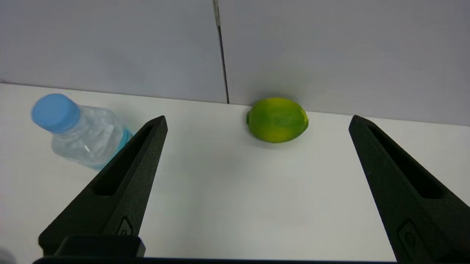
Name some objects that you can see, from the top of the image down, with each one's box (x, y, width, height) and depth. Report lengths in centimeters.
- clear plastic bottle: [32, 94, 101, 77]; 22.7 cm
- green lime: [246, 98, 62, 45]; 31.6 cm

